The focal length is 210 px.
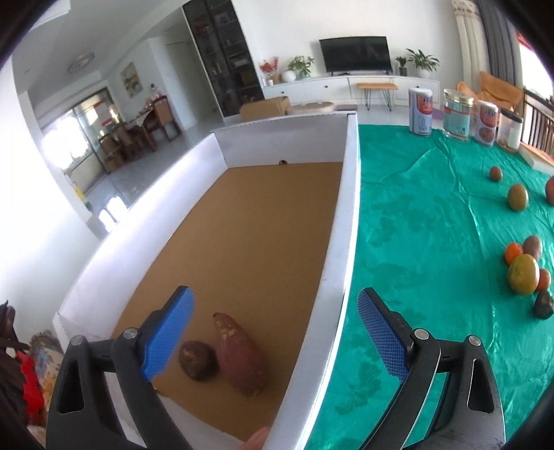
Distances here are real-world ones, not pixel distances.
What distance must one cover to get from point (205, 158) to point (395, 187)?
0.357 meters

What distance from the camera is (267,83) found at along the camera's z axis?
246.6cm

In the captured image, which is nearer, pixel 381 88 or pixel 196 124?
pixel 381 88

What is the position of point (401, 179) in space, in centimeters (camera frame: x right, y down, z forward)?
(21.0, -8.2, 30.6)

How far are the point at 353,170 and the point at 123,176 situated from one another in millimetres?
3821

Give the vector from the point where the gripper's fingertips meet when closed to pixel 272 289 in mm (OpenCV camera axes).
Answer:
(-3, 32, 98)

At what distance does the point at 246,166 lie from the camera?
1.460 ft

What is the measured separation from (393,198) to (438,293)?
16.0 cm

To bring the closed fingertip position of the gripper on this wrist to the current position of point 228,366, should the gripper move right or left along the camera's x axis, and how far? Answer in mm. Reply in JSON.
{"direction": "left", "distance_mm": 41}

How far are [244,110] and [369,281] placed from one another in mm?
2836

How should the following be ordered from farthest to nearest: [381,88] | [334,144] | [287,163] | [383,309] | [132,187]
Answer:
1. [132,187]
2. [381,88]
3. [287,163]
4. [334,144]
5. [383,309]

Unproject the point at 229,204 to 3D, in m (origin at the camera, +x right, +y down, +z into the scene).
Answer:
(-0.079, -0.042, 0.365)

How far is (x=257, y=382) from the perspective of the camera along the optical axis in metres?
0.153

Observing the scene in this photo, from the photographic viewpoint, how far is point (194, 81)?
328.8cm

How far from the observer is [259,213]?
12.83 inches

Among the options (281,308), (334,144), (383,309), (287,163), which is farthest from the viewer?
(287,163)

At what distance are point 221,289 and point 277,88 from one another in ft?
9.524

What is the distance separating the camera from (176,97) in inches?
124.03

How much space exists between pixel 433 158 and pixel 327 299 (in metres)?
0.408

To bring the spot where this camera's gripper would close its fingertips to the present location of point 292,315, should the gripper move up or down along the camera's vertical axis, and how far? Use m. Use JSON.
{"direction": "down", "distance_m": 0.052}

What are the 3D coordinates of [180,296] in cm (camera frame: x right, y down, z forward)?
(-4.7, 3.4, 9.6)

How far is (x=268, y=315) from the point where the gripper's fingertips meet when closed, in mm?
95

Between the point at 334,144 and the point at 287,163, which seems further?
the point at 287,163

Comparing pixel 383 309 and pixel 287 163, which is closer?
pixel 383 309

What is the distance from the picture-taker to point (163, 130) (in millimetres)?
3244

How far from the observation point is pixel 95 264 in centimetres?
21.5

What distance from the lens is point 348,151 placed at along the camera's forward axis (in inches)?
8.21
